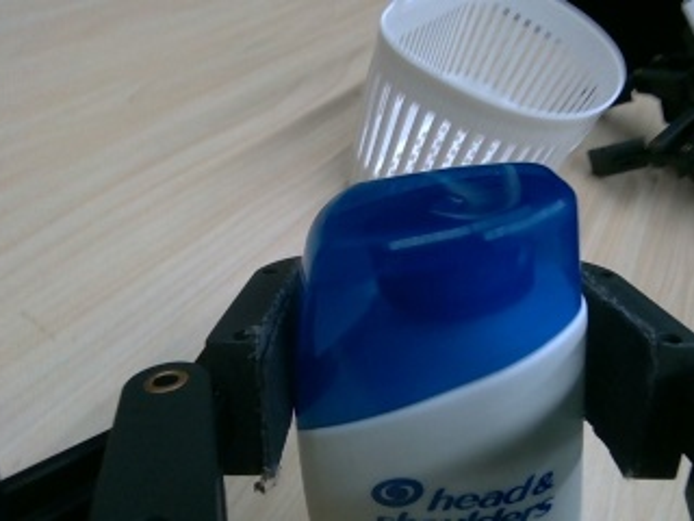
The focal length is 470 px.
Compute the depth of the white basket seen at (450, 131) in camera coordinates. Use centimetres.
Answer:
20.7cm
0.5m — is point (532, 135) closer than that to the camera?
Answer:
yes
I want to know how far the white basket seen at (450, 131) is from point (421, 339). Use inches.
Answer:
6.2in
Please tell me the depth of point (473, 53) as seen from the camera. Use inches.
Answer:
12.4in
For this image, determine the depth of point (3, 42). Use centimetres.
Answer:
30.0cm
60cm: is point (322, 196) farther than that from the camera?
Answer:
no
